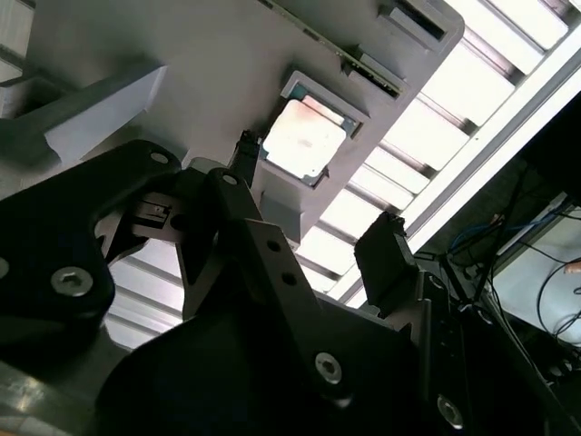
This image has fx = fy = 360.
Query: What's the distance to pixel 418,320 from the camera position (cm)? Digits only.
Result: 9.4
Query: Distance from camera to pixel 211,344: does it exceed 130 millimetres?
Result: No.
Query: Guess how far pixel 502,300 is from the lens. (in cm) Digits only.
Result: 130.3
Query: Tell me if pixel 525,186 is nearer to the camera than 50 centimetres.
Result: No.
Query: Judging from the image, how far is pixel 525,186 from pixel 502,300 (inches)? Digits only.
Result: 16.5
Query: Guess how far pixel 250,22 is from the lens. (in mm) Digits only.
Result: 206
